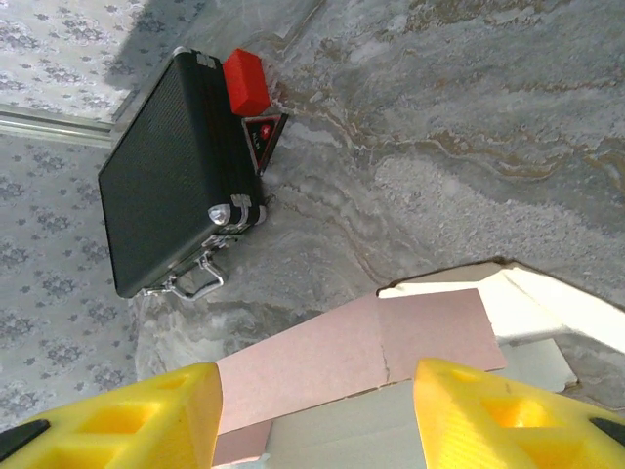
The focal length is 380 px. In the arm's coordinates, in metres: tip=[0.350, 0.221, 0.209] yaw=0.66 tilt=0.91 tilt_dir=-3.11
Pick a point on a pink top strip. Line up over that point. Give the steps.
Pink top strip: pixel (361, 353)
Going straight down, the gripper lands at: (366, 362)
Gap right in the picture: about -0.002 m
Gap up in the picture: about 0.002 m
Picture right, in the arm's axes = (cos(yaw), sin(yaw)) = (cos(0.66), sin(0.66)) = (0.790, 0.613)
Picture up, in the arm's axes = (-sin(yaw), cos(yaw)) = (-0.613, 0.790)
Move = gap right * picture right + gap up * picture up = -0.002 * (0.790, 0.613) + 0.002 * (-0.613, 0.790) = (-0.003, 0.000) m
Target = tip + move = (0.350, 0.221) + (-0.003, 0.000) = (0.347, 0.221) m
Distance to move = sqrt((-0.003)^2 + 0.000^2) = 0.003 m
Already lined up (within 0.02 m)? 0.003 < 0.02, so yes
